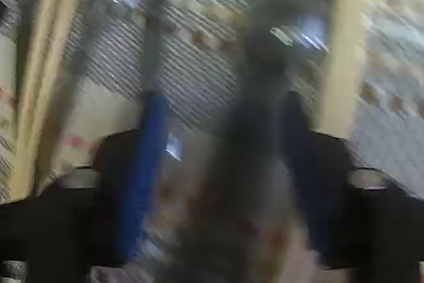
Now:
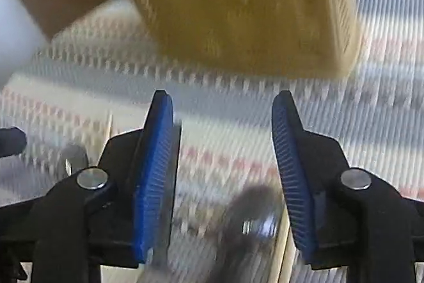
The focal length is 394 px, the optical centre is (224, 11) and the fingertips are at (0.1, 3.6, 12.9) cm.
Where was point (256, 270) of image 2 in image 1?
[293, 102]
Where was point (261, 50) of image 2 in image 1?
out of view
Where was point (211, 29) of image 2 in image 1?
out of view
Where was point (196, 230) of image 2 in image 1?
[203, 39]
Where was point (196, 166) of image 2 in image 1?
out of view
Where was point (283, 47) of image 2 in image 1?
out of view
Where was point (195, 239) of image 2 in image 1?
[202, 52]
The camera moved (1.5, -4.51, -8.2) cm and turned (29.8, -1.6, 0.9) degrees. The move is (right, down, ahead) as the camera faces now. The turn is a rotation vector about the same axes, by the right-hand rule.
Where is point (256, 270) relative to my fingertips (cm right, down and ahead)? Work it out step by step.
In image 1: (293, 102)
Lens distortion: too large to triangulate
Depth ≈ 19.9 cm
Right of the camera ≈ 1.9 cm
Down from the camera ≈ 15.5 cm
From the fingertips = (right, down, depth) − fingertips = (1.9, 15.5, 19.9) − (0.1, 3.6, 12.9) = (1.8, 11.9, 7.0) cm
Between the fingers? no
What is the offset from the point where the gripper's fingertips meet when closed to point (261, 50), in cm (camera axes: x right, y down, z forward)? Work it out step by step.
In image 1: out of view, so can't triangulate
Depth ≈ 29.4 cm
Right of the camera = (x − centre x) × depth / focal length = (261 − 224) × 29.4 / 394 = 2.8 cm
Down from the camera = (y − centre y) × depth / focal length = (50 − 11) × 29.4 / 394 = 2.9 cm
From the fingertips = (right, down, depth) − fingertips = (2.8, 2.9, 29.4) − (0.1, 3.6, 12.9) = (2.7, -0.7, 16.5) cm
Between the fingers? no
